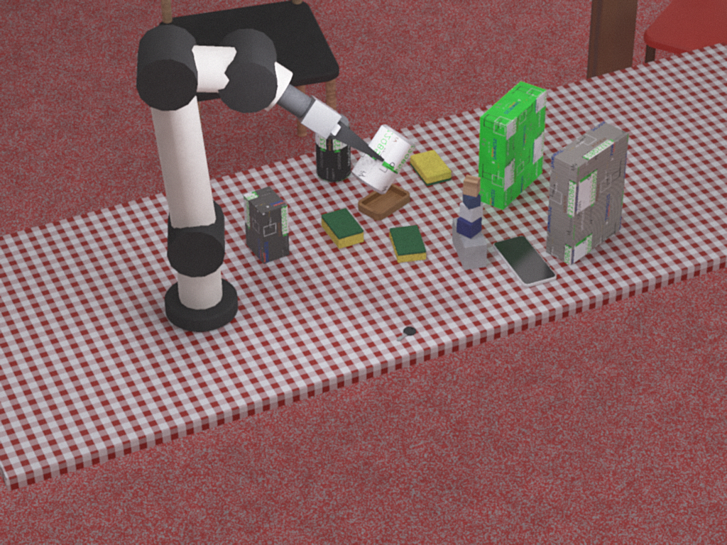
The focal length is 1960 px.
Is the sponge at pixel (407, 243) small enough across to fit a 0.1 metres opening? Write 1 for yes and 0 for no. Answer: 1
How far from the camera would you say the block at pixel (471, 213) is? Answer: about 3.83 metres
